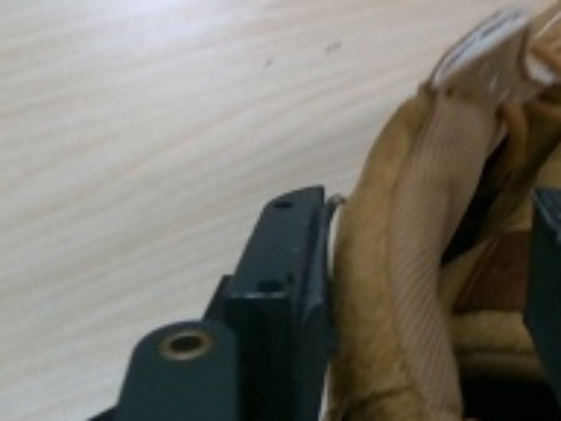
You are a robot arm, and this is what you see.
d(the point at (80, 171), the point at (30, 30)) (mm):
91
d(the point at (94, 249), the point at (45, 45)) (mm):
117
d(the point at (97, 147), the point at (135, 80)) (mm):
40
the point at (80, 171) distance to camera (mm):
286
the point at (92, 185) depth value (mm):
282
